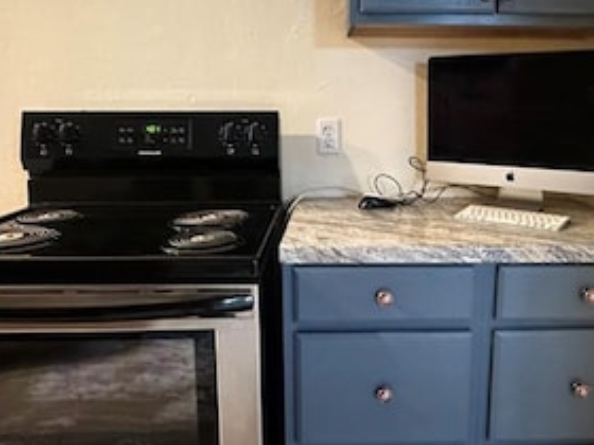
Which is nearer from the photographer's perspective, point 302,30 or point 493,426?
point 493,426

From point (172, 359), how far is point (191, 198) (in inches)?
26.5

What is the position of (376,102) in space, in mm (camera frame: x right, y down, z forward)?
(266, -392, 1835)

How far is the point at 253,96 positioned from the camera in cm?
185

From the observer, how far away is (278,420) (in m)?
1.56

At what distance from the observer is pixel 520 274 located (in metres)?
1.31

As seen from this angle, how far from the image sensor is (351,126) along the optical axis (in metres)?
1.85

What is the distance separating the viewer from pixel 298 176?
75.1 inches

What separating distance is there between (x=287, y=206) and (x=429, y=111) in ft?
1.76

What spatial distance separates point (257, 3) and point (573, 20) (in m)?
0.93

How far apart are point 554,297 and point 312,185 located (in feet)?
2.83

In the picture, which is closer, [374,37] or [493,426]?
[493,426]

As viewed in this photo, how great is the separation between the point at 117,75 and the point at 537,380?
1.51 m

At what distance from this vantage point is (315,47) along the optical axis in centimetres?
181

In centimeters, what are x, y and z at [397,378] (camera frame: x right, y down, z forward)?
(25, 37, 139)

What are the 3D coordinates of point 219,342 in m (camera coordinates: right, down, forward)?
(-0.15, 0.25, 1.25)

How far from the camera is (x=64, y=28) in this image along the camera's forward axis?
1.83 meters

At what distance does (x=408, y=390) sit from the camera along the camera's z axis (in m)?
1.40

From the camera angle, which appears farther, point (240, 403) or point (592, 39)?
point (592, 39)

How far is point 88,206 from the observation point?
1.82 metres

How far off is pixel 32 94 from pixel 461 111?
4.35 feet
